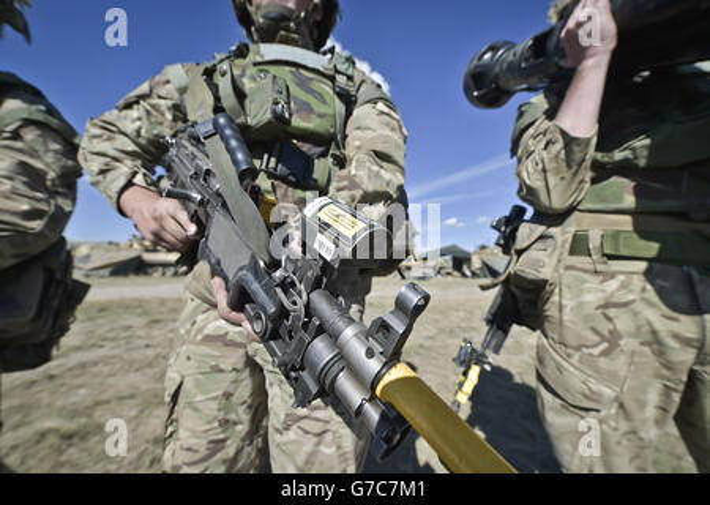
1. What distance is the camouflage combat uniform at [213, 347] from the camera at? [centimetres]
84.5
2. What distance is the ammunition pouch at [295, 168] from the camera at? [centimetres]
85.4
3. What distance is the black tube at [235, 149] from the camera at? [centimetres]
64.3
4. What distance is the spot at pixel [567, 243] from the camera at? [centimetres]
90.5
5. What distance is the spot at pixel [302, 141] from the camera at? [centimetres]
89.4
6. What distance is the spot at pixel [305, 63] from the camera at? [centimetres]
89.9
